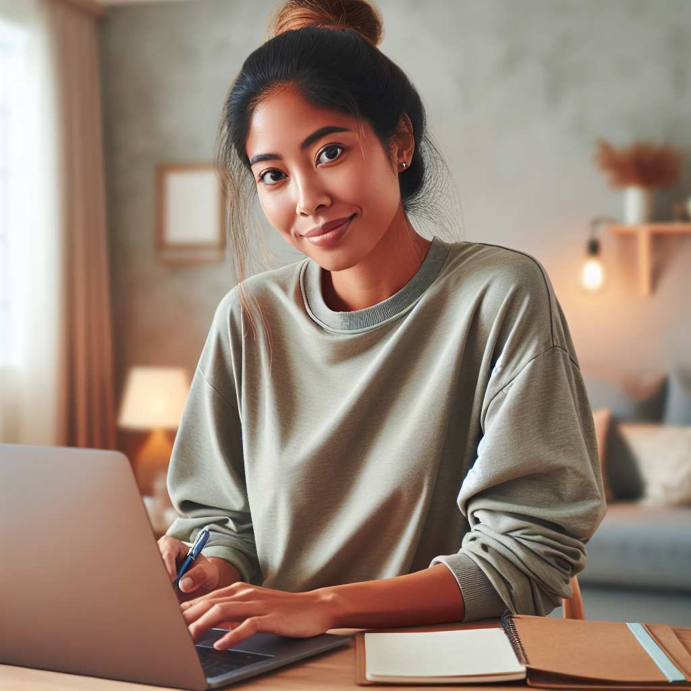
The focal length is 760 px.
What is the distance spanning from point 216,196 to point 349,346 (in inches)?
124

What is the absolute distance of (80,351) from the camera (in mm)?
3879

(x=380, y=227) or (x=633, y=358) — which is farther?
(x=633, y=358)

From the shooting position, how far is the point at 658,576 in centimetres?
271

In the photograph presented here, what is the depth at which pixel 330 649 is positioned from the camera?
0.68 meters

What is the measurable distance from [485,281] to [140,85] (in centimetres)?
367

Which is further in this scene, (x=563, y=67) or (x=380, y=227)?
(x=563, y=67)

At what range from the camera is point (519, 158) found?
12.0ft

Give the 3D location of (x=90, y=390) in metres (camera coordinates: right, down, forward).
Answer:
(-1.33, 0.23, 3.96)

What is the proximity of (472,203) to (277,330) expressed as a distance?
2824 mm

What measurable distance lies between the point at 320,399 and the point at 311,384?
3 cm

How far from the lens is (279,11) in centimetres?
109

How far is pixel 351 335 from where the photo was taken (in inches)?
40.1

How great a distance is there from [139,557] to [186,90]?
152 inches

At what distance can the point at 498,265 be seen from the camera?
947 millimetres

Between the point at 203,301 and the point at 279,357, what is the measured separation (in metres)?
3.07

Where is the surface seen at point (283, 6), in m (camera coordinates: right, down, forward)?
(-0.09, -0.49, 1.10)

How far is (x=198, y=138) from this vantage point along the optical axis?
4047 mm

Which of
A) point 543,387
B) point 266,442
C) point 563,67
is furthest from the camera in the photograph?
point 563,67

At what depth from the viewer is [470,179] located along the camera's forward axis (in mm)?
3729

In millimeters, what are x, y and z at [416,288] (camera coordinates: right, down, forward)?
(94, -76, 1010)

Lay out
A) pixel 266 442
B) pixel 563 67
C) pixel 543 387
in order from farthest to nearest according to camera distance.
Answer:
1. pixel 563 67
2. pixel 266 442
3. pixel 543 387
